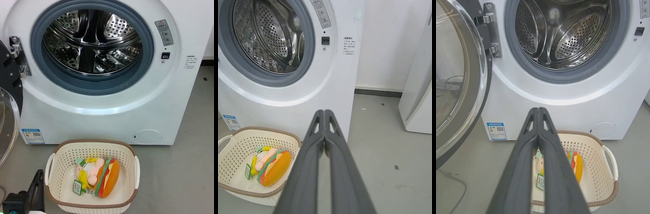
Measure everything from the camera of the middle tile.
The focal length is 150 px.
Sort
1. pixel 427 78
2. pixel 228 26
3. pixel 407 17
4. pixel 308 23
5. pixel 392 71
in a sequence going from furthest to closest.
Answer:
pixel 392 71 > pixel 407 17 > pixel 427 78 > pixel 228 26 > pixel 308 23

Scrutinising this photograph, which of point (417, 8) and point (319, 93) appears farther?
point (417, 8)

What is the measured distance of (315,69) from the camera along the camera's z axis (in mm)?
471

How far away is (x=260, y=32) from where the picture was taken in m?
0.79

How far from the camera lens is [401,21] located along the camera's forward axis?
0.75 m

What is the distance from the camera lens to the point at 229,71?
537mm

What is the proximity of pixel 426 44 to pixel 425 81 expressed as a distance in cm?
14.8

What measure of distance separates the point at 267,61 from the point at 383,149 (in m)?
0.76

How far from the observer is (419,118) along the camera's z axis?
0.69 meters

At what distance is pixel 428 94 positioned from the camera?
1.982ft

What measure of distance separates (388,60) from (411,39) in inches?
6.02

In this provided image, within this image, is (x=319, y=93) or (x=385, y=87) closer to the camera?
(x=319, y=93)

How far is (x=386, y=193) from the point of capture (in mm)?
535

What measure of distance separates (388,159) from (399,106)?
1.223ft

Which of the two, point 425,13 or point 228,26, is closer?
point 228,26

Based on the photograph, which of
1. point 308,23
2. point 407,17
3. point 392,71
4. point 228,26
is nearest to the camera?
point 308,23

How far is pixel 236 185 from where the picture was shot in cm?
54.4

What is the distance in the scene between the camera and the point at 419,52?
0.65 meters

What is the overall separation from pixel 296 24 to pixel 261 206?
81.5cm

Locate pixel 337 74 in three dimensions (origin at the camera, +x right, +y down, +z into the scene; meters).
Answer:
(0.037, -0.100, 0.447)

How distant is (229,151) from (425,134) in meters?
0.91

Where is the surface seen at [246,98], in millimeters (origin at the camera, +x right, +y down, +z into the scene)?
(-317, -36, 578)

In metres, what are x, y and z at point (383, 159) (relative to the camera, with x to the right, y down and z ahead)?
(0.256, 0.231, 0.651)
